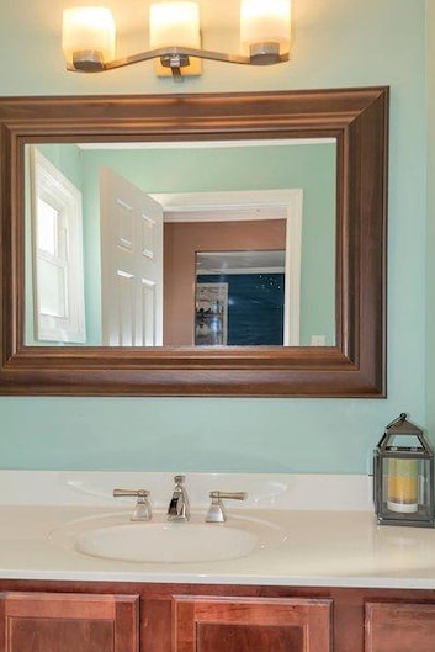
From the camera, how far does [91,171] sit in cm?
224

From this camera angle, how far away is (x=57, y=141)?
2.25m

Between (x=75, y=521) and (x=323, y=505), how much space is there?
705 millimetres

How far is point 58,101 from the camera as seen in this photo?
7.32ft

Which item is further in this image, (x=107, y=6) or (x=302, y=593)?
(x=107, y=6)

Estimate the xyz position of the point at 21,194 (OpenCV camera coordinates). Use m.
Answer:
(-0.59, -0.39, 2.23)

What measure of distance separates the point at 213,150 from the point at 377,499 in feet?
3.62

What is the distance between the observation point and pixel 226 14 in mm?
2221

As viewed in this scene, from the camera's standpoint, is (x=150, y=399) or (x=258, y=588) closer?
(x=258, y=588)

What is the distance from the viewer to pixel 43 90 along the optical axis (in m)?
2.25

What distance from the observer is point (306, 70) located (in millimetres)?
2204

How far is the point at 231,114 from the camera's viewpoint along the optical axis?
2202 millimetres

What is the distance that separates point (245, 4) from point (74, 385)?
1187 mm

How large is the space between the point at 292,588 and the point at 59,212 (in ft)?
4.24

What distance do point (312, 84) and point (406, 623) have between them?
4.87ft

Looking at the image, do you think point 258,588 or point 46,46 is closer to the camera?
point 258,588

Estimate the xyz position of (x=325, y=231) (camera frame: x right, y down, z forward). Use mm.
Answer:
(315, -275, 2186)

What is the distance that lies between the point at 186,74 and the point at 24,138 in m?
0.52

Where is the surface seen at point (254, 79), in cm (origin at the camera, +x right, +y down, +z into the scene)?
(11, -72, 221)

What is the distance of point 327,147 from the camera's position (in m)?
2.20

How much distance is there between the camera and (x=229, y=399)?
2178 mm
